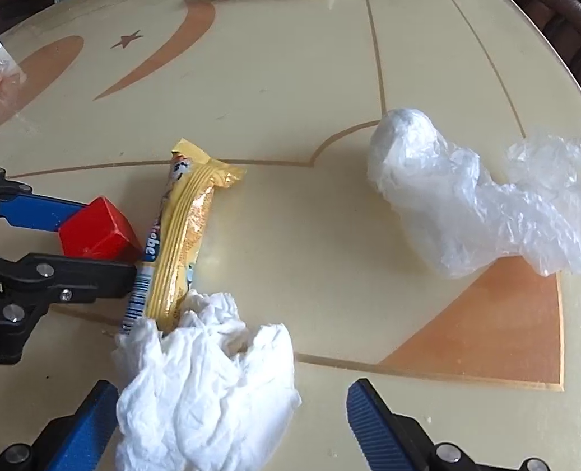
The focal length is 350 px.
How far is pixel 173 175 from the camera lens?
15.9 cm

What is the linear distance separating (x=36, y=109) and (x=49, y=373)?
282 mm

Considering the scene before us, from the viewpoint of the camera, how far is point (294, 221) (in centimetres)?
17.0

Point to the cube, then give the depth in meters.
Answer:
[97,235], 0.140 meters

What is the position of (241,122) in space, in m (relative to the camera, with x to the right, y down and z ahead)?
(-0.028, -0.072, 0.208)

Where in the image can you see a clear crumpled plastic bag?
(500, 201)

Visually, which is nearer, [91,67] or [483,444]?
[483,444]

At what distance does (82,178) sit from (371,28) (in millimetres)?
261

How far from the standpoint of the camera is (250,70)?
23.6 cm

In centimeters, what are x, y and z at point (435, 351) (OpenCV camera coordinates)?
(6.4, 4.7, 13.4)

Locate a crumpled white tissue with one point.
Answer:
[196, 419]

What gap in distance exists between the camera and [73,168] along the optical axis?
0.692 ft

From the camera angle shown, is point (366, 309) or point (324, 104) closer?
point (366, 309)

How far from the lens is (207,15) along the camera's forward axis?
0.984 ft

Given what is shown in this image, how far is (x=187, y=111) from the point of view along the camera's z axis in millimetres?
220

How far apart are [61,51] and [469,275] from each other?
501mm

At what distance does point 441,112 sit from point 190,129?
0.534 feet

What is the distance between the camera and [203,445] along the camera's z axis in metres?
0.083

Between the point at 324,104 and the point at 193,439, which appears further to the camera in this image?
the point at 324,104

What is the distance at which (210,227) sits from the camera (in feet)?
0.566
